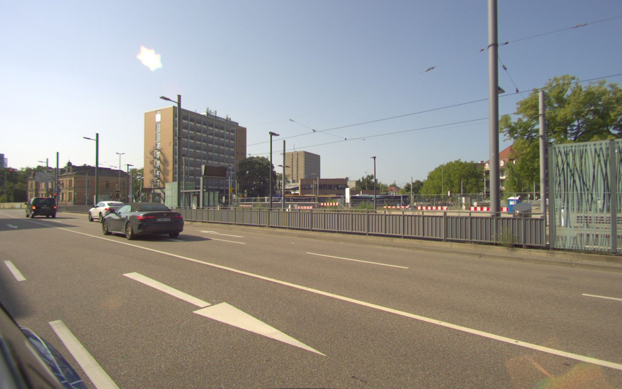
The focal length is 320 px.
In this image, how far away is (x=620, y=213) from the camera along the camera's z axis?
7.50m

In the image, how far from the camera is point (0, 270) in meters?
7.00

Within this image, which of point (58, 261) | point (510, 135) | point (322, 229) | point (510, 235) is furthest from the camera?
point (510, 135)

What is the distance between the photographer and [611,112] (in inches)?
1778

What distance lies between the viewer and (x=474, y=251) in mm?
9263

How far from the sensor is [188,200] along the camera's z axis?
48.2 m

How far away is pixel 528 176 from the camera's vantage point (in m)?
52.2

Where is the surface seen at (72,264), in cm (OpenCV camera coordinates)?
(-552, 162, 765)

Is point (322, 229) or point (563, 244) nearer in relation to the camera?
point (563, 244)

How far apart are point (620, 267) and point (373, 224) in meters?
6.56

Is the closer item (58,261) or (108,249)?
(58,261)

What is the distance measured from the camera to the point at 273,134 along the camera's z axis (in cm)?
1619

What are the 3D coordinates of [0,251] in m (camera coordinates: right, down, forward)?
(-9.31, 1.72, 9.83)

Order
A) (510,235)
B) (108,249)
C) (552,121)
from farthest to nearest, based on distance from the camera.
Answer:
1. (552,121)
2. (108,249)
3. (510,235)

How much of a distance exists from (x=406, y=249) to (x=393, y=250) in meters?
0.43

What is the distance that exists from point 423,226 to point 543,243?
3207 mm

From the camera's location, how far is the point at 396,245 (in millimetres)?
10654

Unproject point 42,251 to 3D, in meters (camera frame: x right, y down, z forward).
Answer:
(-7.91, 1.69, 9.69)

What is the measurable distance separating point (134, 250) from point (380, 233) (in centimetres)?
804

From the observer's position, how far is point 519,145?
1981 inches

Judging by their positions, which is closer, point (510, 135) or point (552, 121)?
point (552, 121)

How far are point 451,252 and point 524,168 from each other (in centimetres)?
5217

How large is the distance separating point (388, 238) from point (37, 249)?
11373 mm
